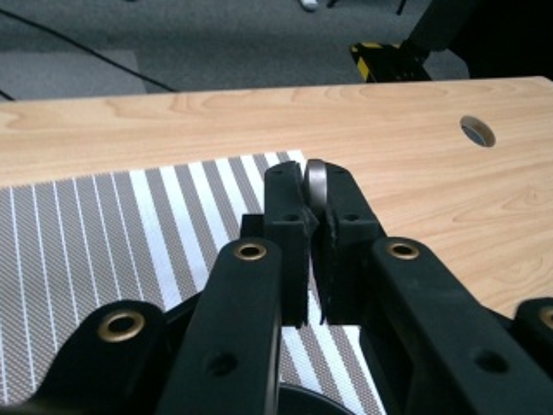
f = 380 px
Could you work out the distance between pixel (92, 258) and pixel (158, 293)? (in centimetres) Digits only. 4.7
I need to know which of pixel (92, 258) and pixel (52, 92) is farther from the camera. pixel (52, 92)
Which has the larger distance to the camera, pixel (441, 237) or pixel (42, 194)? pixel (441, 237)
